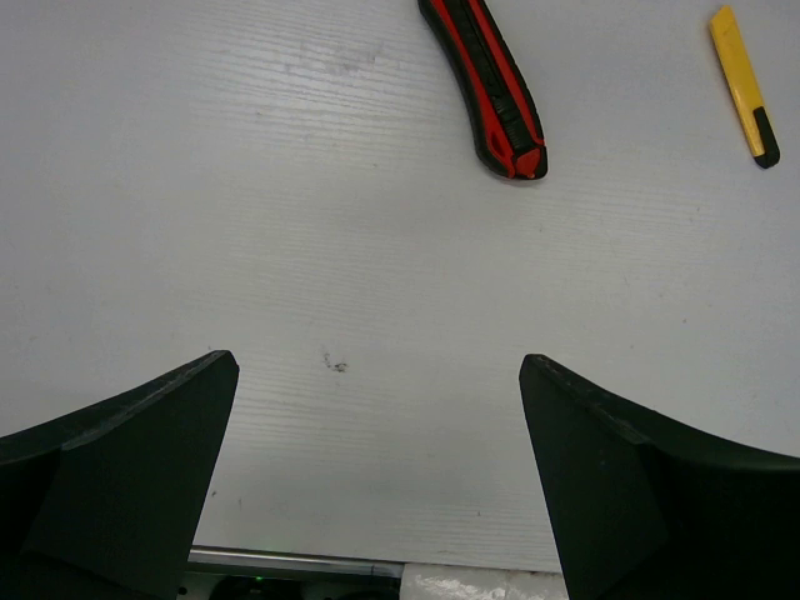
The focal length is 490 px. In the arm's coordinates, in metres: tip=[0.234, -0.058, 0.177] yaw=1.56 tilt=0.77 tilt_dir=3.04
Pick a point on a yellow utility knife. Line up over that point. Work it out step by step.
Yellow utility knife: pixel (729, 43)
Going straight down, the gripper lands at: (366, 303)
Offset right in the picture ≈ 0.219 m
Offset up in the picture ≈ 0.158 m
Picture right, in the arm's axes = (cos(yaw), sin(yaw)) = (cos(1.56), sin(1.56)) = (0.011, 1.000)
Picture up, in the arm's axes = (-sin(yaw), cos(yaw)) = (-1.000, 0.011)
Move = offset right × picture right + offset up × picture up = 0.219 × (0.011, 1.000) + 0.158 × (-1.000, 0.011) = (-0.156, 0.221) m
Goal = tip + move = (0.234, -0.058) + (-0.156, 0.221) = (0.078, 0.163) m
Length of the move = √((-0.156)² + 0.221²) = 0.271 m
Lined up before moving (within 0.02 m)? 0.271 ≥ 0.02, so no
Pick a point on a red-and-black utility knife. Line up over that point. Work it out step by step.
Red-and-black utility knife: pixel (506, 128)
Going straight down, the gripper lands at: (366, 303)
Offset right in the picture ≈ 0.083 m
Offset up in the picture ≈ 0.105 m
Picture right, in the arm's axes = (cos(yaw), sin(yaw)) = (cos(1.56), sin(1.56)) = (0.011, 1.000)
Picture up, in the arm's axes = (-sin(yaw), cos(yaw)) = (-1.000, 0.011)
Move = offset right × picture right + offset up × picture up = 0.083 × (0.011, 1.000) + 0.105 × (-1.000, 0.011) = (-0.104, 0.084) m
Goal = tip + move = (0.234, -0.058) + (-0.104, 0.084) = (0.130, 0.026) m
Length of the move = √((-0.104)² + 0.084²) = 0.134 m
Lined up before moving (within 0.02 m)? 0.134 ≥ 0.02, so no
